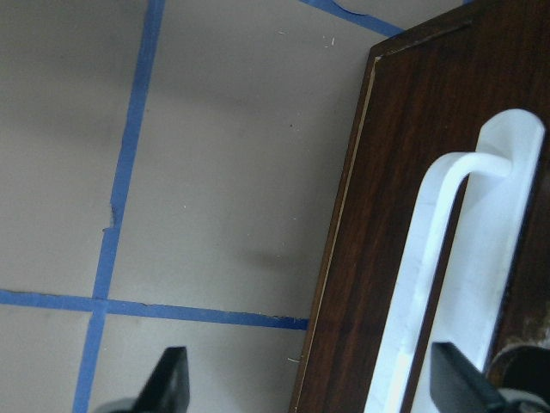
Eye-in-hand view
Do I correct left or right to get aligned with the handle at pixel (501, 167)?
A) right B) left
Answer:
A
